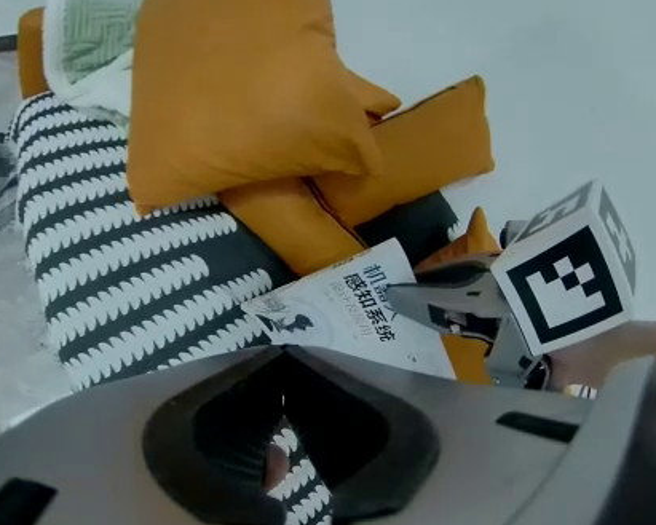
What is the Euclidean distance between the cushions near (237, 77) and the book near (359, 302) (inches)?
12.1in

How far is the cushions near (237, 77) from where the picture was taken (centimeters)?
23.1cm

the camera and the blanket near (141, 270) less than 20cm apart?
No

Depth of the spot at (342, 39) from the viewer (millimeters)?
455mm

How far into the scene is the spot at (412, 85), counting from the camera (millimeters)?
444mm

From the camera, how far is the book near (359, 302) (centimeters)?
26.3cm

